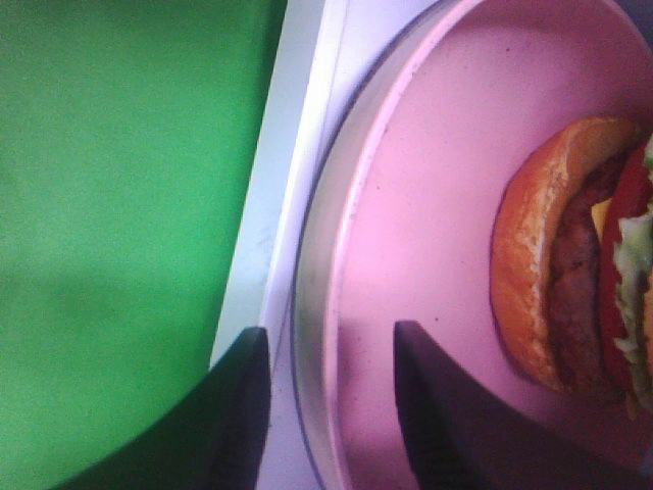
[request] If we only count the gripper's forward direction, how far is the burger at <570, 297> from the fingertips?
1) 27.9 cm 2) 13.0 cm 3) 6.1 cm 4) 2.8 cm
[reply] 3
[request] Tell me how to nudge the arm so it's aiming right at the pink plate at <429, 235>.
1) 3.9 cm left and 0.2 cm up 2) 3.9 cm right and 0.2 cm up
[reply] 2
[request] Is the burger at <570, 297> on the gripper's right or left side?
1) left 2) right
[reply] 2
